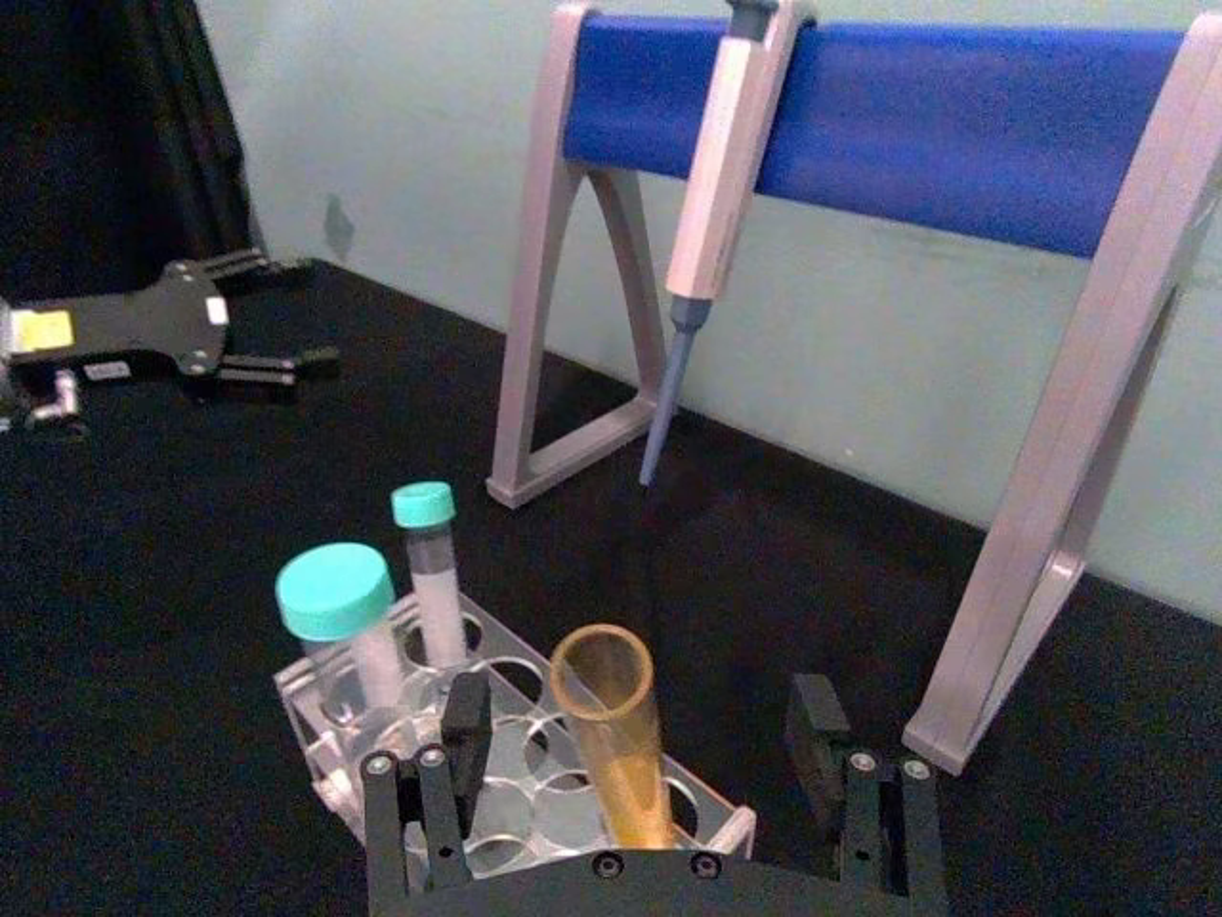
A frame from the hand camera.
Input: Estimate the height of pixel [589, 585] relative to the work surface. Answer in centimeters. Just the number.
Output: 0.0
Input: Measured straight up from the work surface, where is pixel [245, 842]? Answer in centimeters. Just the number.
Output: 2.8
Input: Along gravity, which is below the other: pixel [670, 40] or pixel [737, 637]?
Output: pixel [737, 637]
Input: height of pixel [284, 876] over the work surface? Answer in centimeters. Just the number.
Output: 2.9
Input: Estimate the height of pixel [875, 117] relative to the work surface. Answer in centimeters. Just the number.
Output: 22.1
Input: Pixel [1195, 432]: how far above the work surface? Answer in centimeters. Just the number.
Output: 7.4
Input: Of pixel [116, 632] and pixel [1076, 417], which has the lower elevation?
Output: pixel [116, 632]
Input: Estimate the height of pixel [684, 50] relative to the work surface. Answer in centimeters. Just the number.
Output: 23.0
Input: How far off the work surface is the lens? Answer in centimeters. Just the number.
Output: 32.7
